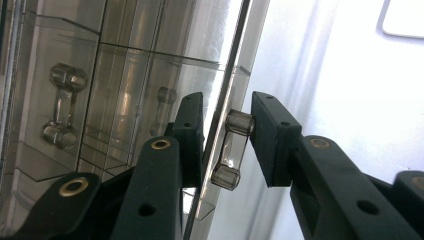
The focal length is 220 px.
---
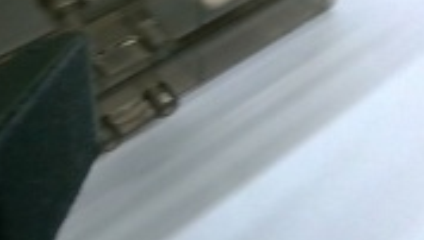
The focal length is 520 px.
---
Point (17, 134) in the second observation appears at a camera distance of 8 cm.
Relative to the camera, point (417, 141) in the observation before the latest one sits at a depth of 11 cm.
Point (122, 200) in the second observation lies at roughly 20 cm from the camera.
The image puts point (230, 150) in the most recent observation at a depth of 21 cm.
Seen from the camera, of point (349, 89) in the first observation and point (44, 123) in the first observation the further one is point (349, 89) in the first observation.
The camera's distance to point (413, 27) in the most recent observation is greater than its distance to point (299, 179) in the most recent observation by 4 cm.
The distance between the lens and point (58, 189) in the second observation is 9 cm.
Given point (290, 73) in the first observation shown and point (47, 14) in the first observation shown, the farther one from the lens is point (290, 73) in the first observation shown.
